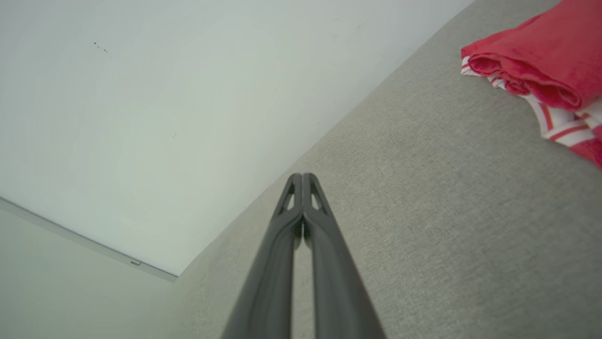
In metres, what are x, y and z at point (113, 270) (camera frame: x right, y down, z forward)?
(-0.773, 0.441, 0.936)

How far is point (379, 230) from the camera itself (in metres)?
0.22

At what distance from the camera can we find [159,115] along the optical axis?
65.7cm

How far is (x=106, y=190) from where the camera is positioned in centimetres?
80.4

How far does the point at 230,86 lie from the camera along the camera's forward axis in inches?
24.09

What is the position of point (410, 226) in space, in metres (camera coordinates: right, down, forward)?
(0.098, 0.054, 0.198)

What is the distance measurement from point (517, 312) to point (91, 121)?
3.107 ft

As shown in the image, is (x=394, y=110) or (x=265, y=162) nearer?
(x=394, y=110)

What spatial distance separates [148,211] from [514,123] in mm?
1016

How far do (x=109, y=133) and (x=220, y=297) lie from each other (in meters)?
0.63

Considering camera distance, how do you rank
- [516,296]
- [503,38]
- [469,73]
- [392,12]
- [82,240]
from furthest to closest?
[82,240], [392,12], [469,73], [503,38], [516,296]

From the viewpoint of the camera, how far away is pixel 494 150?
18.4cm

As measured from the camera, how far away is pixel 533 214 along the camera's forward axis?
14.3cm

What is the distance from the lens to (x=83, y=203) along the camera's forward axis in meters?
0.84

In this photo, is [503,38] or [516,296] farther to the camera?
[503,38]

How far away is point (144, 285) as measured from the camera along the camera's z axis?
0.97m

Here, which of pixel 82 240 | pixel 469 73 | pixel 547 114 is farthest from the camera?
pixel 82 240

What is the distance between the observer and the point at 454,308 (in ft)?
0.48

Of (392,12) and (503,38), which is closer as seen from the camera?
(503,38)

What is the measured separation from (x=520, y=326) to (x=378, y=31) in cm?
59.0

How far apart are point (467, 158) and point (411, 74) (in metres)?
0.21

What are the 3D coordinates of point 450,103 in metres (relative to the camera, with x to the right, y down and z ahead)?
(0.169, -0.068, 0.250)

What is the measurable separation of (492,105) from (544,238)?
0.427ft
